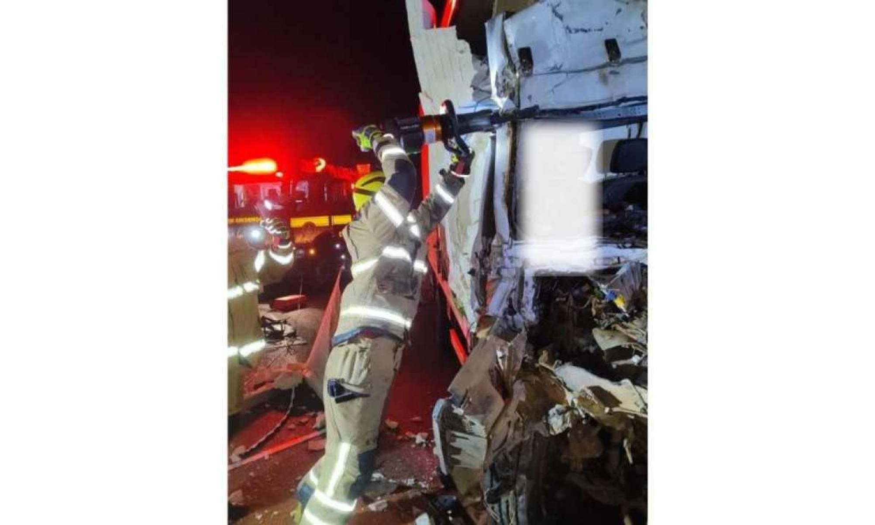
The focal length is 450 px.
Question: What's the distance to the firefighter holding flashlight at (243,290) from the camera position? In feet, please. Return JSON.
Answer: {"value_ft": 11.6}

